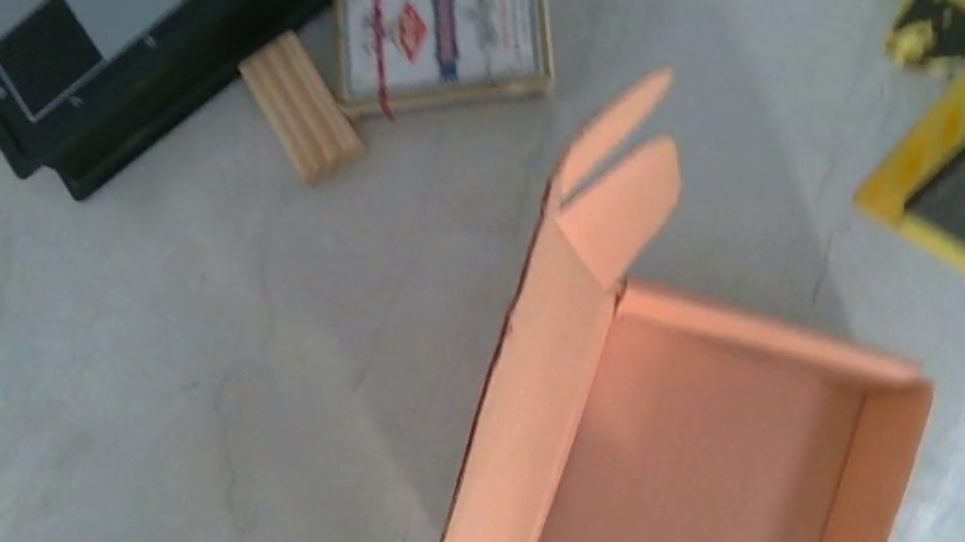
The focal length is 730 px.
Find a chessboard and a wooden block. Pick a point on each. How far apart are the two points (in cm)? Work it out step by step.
Chessboard: at (90, 8), depth ~ 30.1 cm
Wooden block: at (288, 88), depth ~ 31.3 cm
Gap in the image plane ~ 8.7 cm
Depth gap = 31.3 - 30.1 = 1.2 cm
Straight-line distance = sqrt(gap in the image plane**2 + depth gap**2) = sqrt(8.7**2 + 1.2**2) = 8.8 cm
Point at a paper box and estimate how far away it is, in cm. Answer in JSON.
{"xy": [656, 425], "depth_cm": 29.0}
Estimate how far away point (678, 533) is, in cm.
28.6
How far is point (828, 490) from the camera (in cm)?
27.7
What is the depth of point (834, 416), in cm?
27.9
